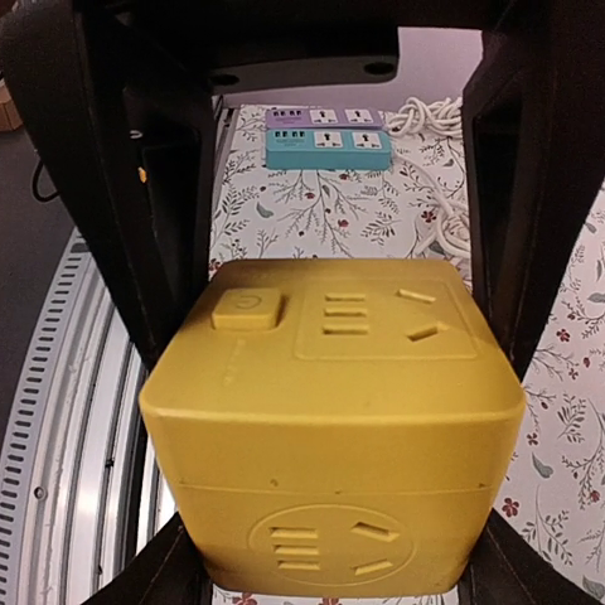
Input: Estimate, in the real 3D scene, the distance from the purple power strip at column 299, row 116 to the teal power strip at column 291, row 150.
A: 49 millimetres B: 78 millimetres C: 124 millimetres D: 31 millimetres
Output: B
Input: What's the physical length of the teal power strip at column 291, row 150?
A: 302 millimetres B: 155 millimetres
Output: B
